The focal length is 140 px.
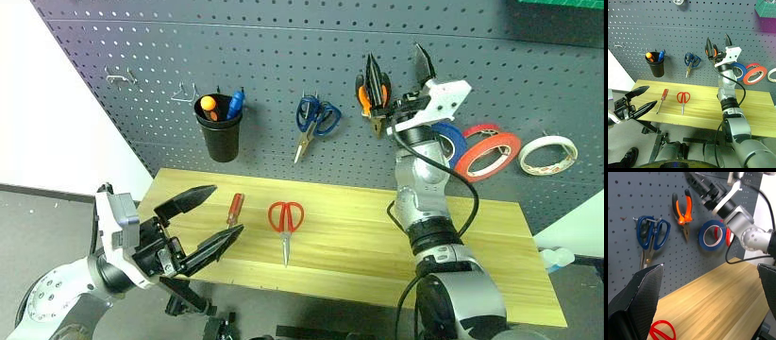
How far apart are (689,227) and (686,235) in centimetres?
3.8

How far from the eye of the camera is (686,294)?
1.622 ft

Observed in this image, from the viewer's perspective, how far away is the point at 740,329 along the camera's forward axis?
1.245 feet

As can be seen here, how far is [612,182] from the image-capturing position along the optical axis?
0.853 ft

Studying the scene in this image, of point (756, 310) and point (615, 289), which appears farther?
point (756, 310)

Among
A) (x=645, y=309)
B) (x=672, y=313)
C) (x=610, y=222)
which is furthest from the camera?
(x=672, y=313)

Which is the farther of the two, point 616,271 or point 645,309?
point 616,271

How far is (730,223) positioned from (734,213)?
0.026 m

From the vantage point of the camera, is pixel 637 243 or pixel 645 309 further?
pixel 637 243

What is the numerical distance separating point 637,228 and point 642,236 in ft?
0.086

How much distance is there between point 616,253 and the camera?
31.3 centimetres

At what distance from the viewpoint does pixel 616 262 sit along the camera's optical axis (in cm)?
32.0

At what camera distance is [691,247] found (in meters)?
0.486

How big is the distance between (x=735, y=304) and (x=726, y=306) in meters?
0.038

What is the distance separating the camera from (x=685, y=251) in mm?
472

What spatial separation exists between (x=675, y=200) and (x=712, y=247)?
0.231 m

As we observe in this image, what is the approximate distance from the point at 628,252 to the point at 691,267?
9.83 inches

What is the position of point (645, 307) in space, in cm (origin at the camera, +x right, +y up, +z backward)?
(-2.5, -2.7, -7.3)

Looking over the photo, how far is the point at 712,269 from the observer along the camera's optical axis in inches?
25.41

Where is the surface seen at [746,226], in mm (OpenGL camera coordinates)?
(126, 68, -310)

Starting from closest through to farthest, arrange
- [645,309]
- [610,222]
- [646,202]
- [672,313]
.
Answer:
[645,309] → [610,222] → [646,202] → [672,313]

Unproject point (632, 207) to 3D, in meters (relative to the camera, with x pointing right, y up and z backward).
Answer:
(-0.130, 0.106, -0.301)

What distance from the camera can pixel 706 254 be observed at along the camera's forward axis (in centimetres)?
56.9
